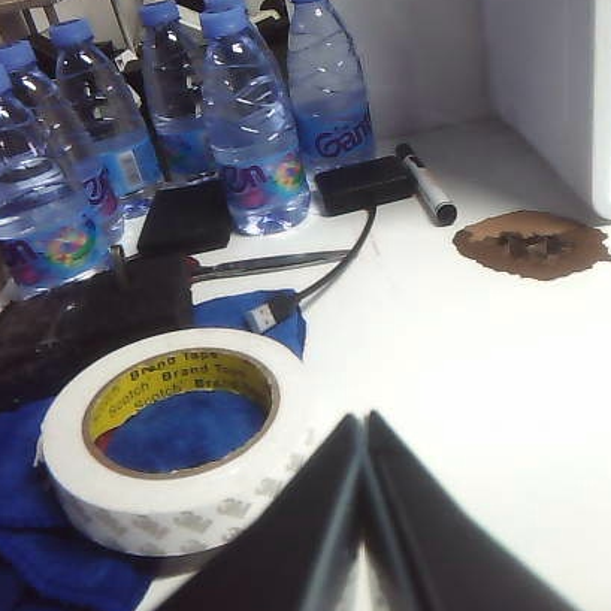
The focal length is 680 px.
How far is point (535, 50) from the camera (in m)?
0.502
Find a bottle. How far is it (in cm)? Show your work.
Location: (248, 118)
Endpoints: (225, 11), (272, 231)
Size in pixels = sqrt((272 - 225)**2 + (231 - 11)**2) = 225 px
True size ~ 16.4 cm
Distance = focal length * true size / size in pixels = 680 * 16.4 / 225 = 49.6 cm
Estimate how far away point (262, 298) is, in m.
0.405
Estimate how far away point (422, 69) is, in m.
0.647
